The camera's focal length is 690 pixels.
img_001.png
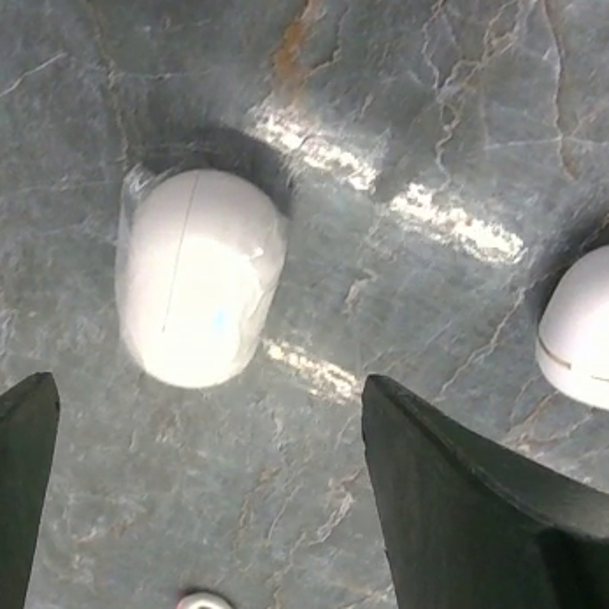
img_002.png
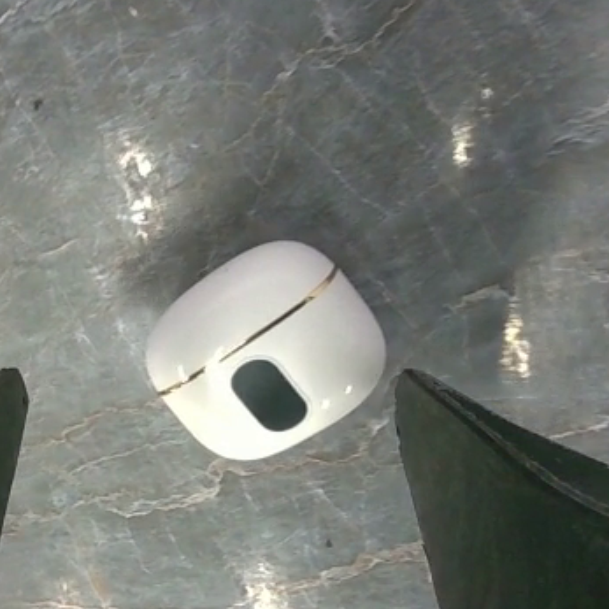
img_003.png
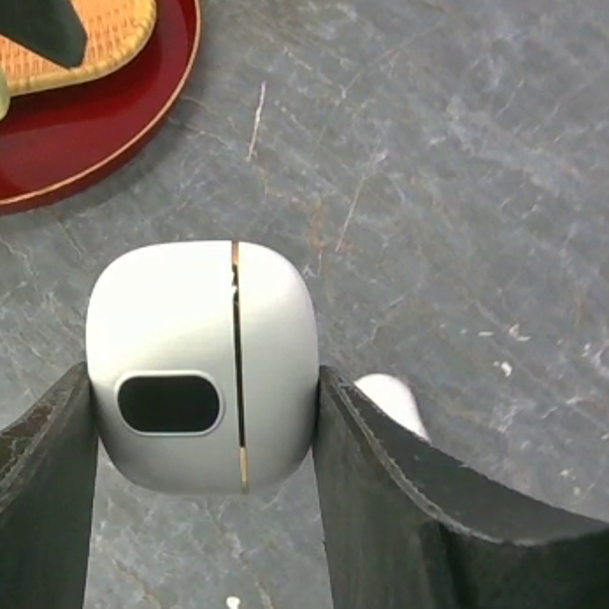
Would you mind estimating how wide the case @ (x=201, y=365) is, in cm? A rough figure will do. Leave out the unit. 4
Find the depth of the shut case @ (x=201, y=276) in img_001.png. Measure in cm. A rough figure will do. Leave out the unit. 17
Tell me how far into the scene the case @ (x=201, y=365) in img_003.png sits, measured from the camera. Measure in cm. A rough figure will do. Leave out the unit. 12
